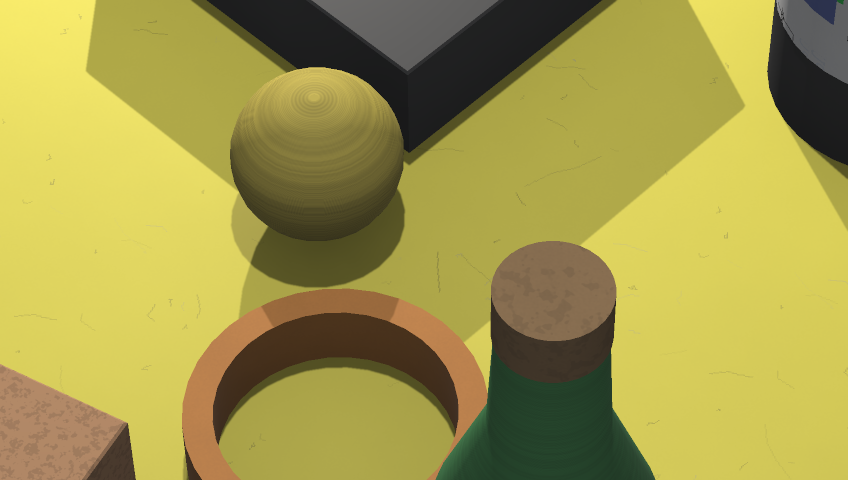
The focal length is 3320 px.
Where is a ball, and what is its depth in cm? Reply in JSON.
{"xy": [317, 154], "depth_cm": 105.2}
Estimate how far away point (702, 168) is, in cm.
111.1
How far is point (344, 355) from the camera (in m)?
1.064
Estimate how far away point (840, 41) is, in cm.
106.9
